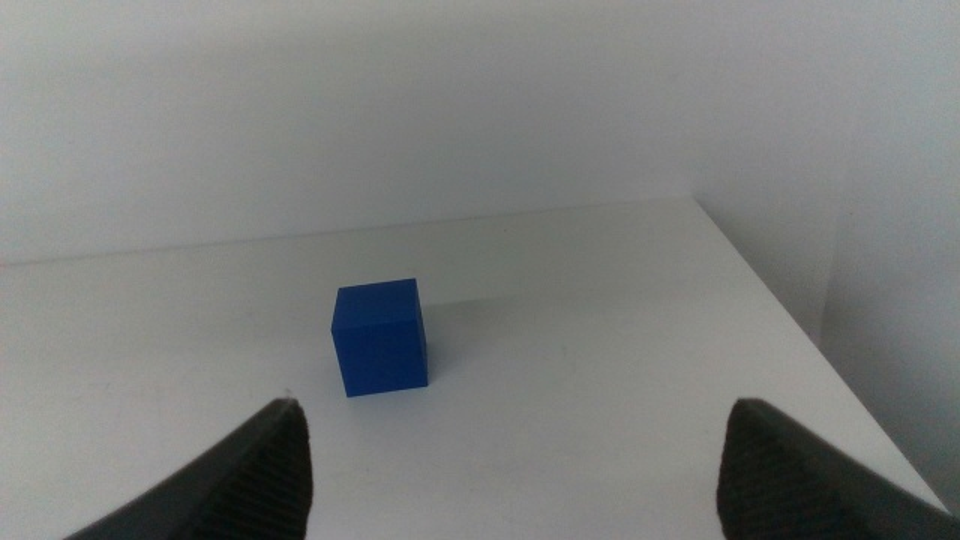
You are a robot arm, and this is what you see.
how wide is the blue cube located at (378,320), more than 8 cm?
No
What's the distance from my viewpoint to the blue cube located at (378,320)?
15.5 in
